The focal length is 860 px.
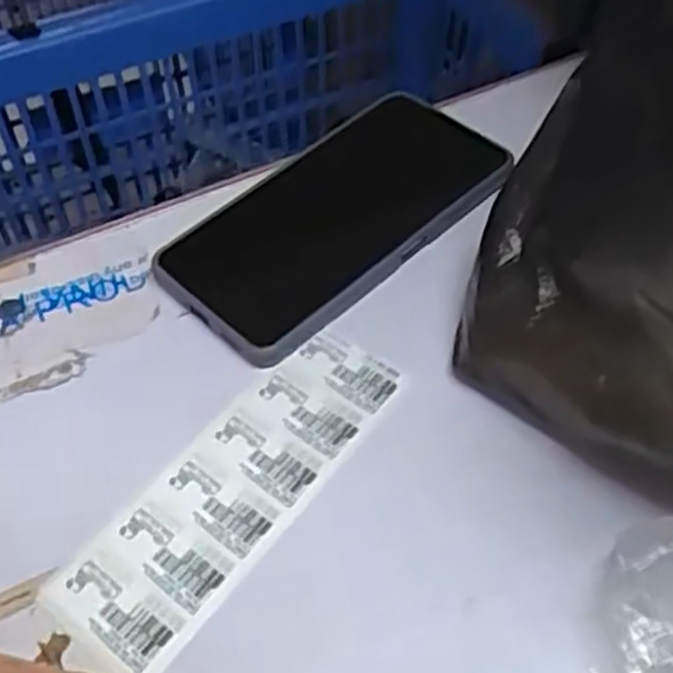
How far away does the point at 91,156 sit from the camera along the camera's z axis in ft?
3.510

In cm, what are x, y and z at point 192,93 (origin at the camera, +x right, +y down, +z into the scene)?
(-19.1, -32.2, 113.2)

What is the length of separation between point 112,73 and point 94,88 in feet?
0.215

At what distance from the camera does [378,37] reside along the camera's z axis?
115.4cm

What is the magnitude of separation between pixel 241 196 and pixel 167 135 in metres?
0.794

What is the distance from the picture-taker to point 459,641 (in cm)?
28.5

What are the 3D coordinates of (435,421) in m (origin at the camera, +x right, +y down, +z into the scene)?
(0.039, 0.033, 0.339)

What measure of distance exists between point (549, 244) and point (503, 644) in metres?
0.140

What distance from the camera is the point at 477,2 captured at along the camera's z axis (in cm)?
113.1

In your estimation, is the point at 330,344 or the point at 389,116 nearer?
the point at 330,344

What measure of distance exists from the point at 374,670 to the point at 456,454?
0.087 m

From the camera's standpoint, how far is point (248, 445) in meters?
0.332

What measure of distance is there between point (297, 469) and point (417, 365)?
0.068 meters

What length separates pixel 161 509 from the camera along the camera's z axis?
316 millimetres

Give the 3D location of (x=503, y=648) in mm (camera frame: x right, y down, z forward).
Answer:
(54, 102, 284)

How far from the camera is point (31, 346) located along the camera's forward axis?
361mm

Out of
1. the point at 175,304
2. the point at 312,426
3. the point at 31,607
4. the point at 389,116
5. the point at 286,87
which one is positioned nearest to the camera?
the point at 31,607

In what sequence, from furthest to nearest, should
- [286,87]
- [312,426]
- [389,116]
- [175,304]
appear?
[286,87], [389,116], [175,304], [312,426]

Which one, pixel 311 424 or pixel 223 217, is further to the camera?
pixel 223 217

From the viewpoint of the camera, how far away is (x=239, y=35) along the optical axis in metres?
1.072

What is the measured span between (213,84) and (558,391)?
916 millimetres

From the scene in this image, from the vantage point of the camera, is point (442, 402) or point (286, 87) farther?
point (286, 87)

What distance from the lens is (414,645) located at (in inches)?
11.15
